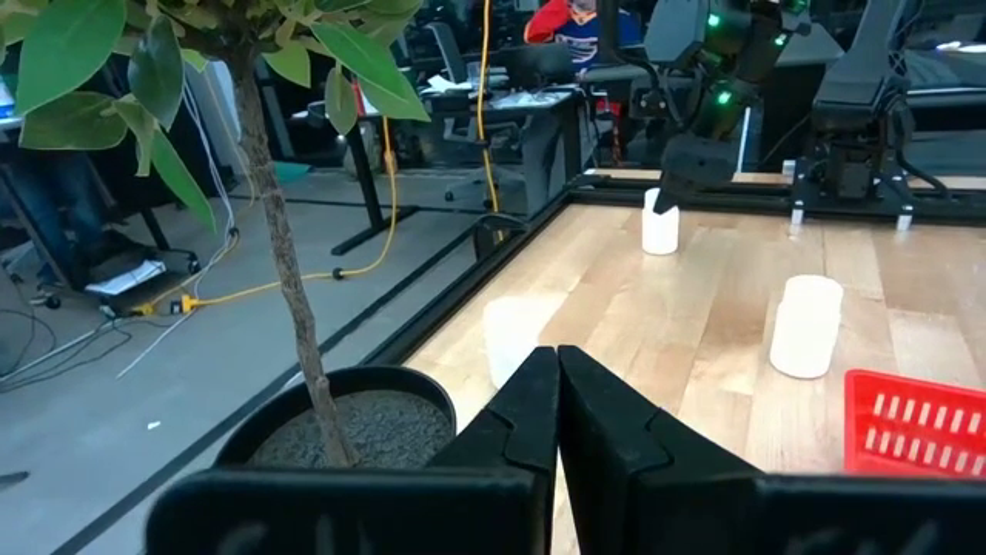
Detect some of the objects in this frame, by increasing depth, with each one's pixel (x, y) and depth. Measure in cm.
potted plant: [364, 413]; 27.5 cm
red plastic basket: [894, 426]; 28.9 cm
white cup: [808, 322]; 34.8 cm
white cup: [512, 326]; 37.4 cm
white cup: [660, 232]; 55.9 cm
black desk: [563, 104]; 194.2 cm
black office chair: [456, 130]; 280.9 cm

